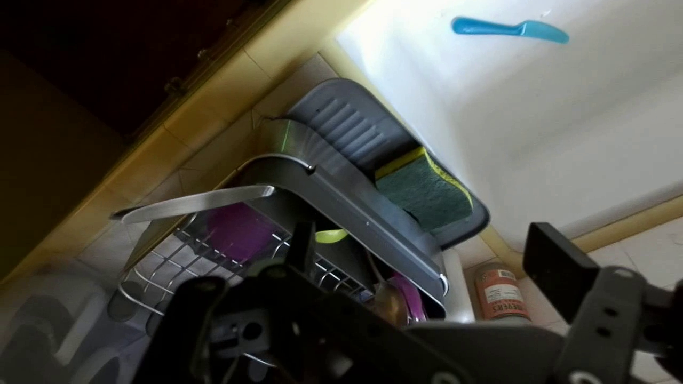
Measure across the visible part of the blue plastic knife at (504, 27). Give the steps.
Actual span ≈ 16.9 cm
Endpoints: (452, 23), (566, 33)
Span in the image = √((566 − 452)² + (33 − 23)²) = 114 px
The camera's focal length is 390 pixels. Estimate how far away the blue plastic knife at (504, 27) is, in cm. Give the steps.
Depth = focal length × actual span ÷ span in the image = 390 × 16.9 ÷ 114 = 57.8 cm
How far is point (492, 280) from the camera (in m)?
0.621
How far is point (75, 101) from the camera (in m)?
1.487
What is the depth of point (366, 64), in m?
0.467
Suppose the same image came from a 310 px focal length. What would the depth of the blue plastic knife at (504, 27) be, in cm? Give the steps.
Depth = focal length × actual span ÷ span in the image = 310 × 16.9 ÷ 114 = 46.0 cm
